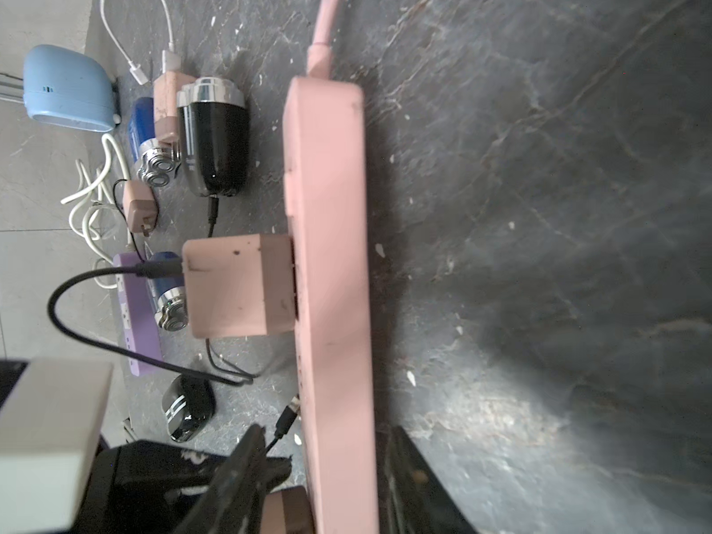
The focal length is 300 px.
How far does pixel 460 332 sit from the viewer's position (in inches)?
4.91

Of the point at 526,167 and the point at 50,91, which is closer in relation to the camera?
the point at 526,167

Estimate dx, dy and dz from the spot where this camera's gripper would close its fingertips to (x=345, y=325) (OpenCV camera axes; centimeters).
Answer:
(0.4, -3.0, 2.1)

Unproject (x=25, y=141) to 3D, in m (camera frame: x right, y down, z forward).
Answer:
(-0.728, -0.259, 0.590)

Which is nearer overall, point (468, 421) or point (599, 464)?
point (599, 464)

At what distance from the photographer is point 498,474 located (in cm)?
12.2

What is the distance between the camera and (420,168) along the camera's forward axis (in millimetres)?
127

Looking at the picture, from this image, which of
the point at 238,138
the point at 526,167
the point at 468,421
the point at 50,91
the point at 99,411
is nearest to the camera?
the point at 99,411

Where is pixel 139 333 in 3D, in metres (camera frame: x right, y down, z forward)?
(-0.292, 0.083, 0.376)

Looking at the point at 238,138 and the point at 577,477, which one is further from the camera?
the point at 238,138

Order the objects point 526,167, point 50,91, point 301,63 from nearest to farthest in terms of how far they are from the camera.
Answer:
point 526,167
point 301,63
point 50,91

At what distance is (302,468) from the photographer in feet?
0.670

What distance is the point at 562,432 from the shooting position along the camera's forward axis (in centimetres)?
10.7

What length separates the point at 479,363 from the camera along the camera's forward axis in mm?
121

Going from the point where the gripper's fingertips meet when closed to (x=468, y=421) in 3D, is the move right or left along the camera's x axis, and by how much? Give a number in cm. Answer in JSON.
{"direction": "right", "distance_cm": 5.4}

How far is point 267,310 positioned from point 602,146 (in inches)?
4.62

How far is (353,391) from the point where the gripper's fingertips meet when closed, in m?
0.025

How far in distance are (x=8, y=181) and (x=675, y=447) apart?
3.204 feet

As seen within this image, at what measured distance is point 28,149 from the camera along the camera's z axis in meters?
0.592

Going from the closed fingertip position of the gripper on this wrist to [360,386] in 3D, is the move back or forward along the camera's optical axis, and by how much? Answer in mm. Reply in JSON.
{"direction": "forward", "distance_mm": 25}

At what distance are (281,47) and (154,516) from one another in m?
0.238

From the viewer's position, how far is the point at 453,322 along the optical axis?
12.6 centimetres

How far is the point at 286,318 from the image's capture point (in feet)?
0.389

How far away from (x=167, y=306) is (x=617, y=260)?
31.0 cm

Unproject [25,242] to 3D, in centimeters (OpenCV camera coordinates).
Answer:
(-71.4, -5.0, 57.8)

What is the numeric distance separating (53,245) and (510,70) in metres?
0.891

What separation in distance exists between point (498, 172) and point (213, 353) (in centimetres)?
27.8
